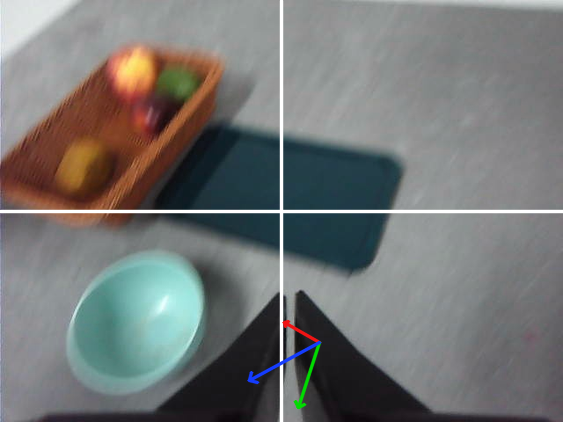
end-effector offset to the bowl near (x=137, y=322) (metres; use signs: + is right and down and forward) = -0.15, +0.18, +0.23
